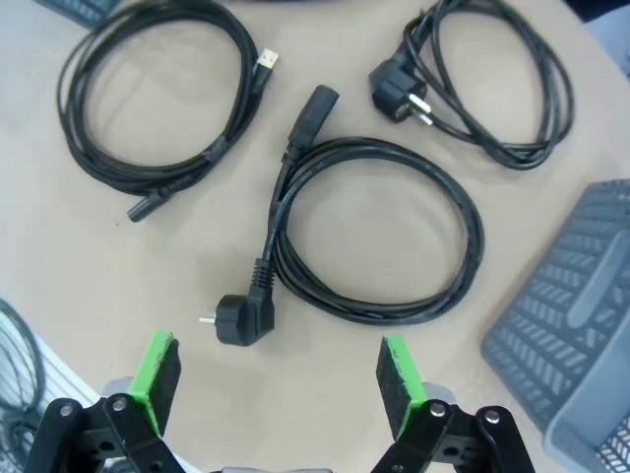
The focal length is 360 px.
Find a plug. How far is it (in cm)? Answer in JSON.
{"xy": [241, 319], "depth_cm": 24.0}
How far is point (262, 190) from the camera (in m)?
0.261
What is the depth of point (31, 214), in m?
0.263
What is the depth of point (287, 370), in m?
0.280
